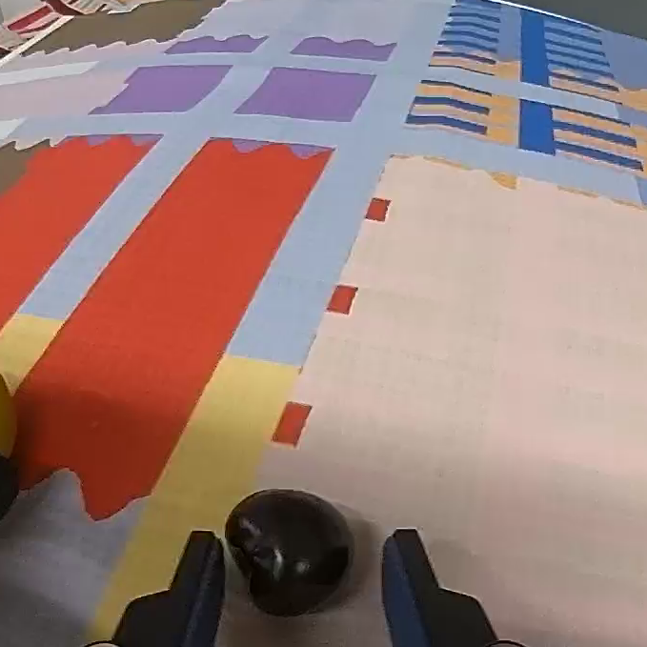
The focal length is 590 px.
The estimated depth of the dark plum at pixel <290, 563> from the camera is 11 cm.
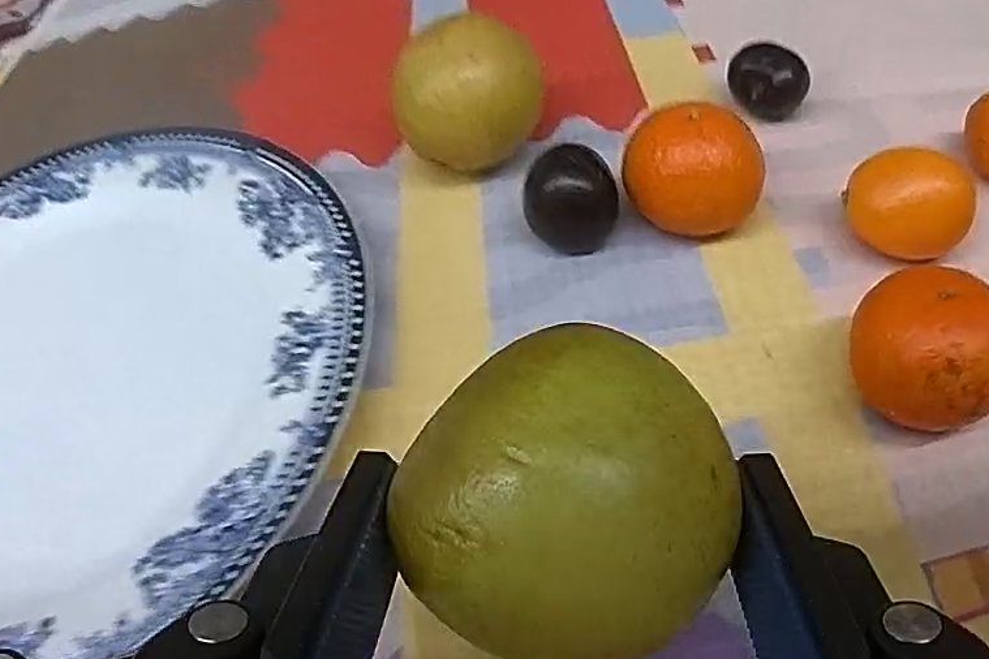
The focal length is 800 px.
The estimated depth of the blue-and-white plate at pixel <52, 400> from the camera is 19 cm.
